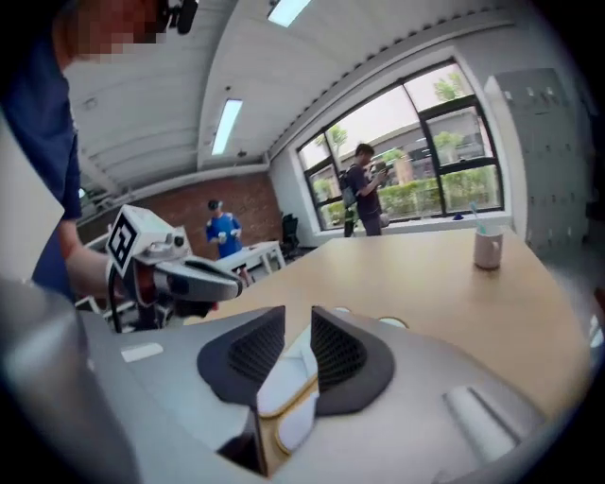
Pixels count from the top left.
distance camera to pixel x=325, y=126 = 237 cm
farthest of pixel x=343, y=254 and pixel x=348, y=133 = pixel x=348, y=133
pixel x=400, y=175 camera distance = 189 cm
